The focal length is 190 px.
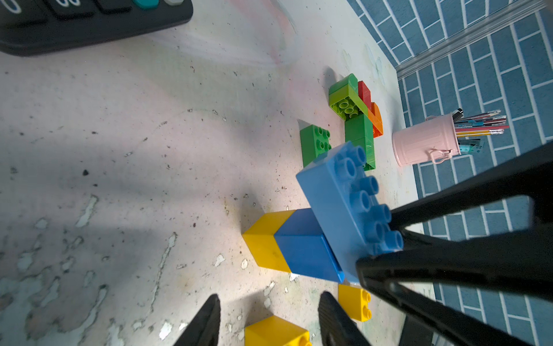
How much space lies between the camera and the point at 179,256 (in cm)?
12.7

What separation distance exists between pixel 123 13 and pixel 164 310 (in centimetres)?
16.6

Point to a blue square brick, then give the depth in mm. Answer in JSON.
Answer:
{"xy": [305, 248], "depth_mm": 117}

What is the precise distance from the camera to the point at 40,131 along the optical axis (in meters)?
0.094

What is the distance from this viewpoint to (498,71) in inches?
21.37

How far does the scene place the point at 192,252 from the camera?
13.3cm

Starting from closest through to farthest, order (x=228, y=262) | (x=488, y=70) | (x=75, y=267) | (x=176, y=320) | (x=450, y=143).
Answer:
(x=75, y=267)
(x=176, y=320)
(x=228, y=262)
(x=450, y=143)
(x=488, y=70)

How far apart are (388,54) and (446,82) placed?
7.87 inches

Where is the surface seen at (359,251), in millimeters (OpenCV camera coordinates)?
(45, 31, 97)

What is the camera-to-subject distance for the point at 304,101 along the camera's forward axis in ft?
0.830

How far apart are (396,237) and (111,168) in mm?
161

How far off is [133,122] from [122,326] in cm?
10.9

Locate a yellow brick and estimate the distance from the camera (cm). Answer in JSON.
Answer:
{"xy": [263, 239], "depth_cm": 14.4}

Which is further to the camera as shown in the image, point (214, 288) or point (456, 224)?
point (456, 224)

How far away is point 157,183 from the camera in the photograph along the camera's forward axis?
124 mm

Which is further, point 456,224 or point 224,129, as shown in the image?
point 456,224

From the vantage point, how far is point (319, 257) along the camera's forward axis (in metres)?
0.112

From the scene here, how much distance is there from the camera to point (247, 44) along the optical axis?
19.8cm

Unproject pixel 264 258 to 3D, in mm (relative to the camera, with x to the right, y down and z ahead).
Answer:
(-4, 54, 153)
